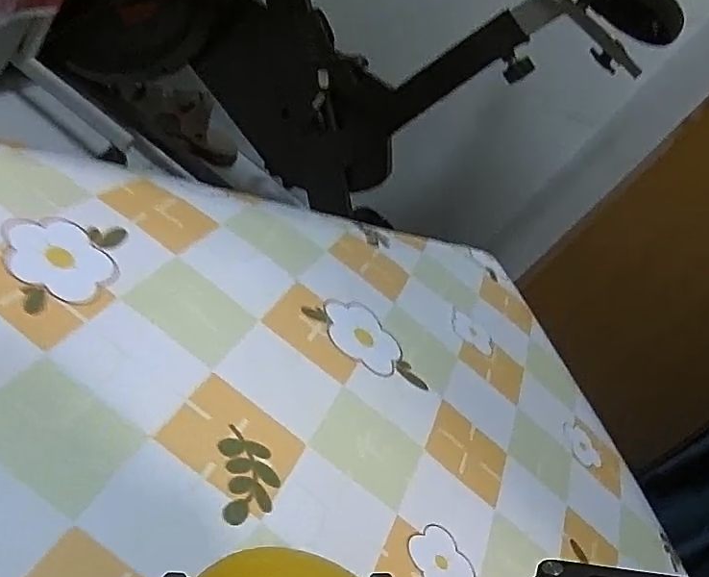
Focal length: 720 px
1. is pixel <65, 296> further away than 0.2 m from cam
yes
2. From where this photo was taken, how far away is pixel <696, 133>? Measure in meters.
roughly 0.78 m
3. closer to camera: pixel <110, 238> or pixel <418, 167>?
pixel <110, 238>
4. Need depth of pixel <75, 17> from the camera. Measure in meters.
roughly 1.22 m
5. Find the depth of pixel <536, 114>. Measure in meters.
roughly 1.37 m
